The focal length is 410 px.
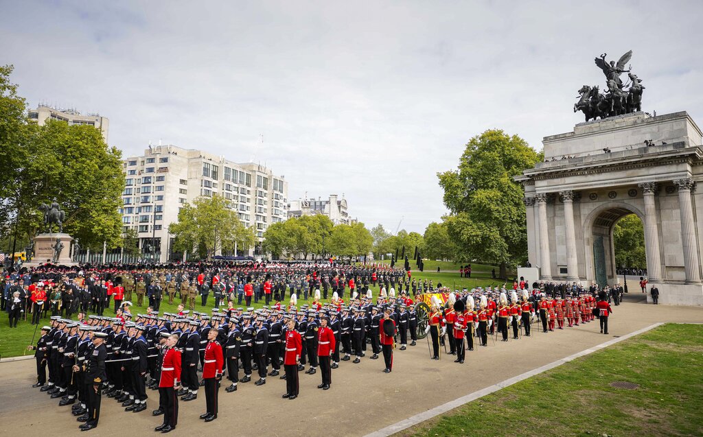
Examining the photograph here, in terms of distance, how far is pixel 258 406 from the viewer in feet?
33.0

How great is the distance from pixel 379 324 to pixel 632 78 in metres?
38.7

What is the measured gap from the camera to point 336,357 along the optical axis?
14430mm

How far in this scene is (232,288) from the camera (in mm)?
28094

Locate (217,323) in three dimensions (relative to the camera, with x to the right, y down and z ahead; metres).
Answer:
(-4.09, 3.22, 12.52)

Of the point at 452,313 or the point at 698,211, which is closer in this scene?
the point at 452,313

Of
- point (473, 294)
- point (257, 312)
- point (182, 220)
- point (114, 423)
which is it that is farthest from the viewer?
point (182, 220)

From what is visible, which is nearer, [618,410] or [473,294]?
[618,410]

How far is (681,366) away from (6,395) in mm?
19759

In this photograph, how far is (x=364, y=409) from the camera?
9641mm

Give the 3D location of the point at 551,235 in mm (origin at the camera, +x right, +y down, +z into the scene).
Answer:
(19931, 1709, 40656)

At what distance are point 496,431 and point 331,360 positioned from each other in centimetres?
772

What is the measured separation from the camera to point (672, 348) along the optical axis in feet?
52.2

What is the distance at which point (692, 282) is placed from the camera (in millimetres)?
32156

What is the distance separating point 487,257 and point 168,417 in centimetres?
4044

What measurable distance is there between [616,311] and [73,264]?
42189 millimetres

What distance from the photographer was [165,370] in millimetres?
8859

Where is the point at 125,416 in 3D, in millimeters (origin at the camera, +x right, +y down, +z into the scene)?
(-5309, 4654, 9609)

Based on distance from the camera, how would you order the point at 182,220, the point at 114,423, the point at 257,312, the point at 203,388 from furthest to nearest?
the point at 182,220 → the point at 257,312 → the point at 203,388 → the point at 114,423

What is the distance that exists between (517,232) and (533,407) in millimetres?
38327

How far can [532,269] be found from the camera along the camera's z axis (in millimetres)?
39125

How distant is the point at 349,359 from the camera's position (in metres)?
15.5

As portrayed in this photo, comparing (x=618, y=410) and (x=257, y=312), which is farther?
(x=257, y=312)
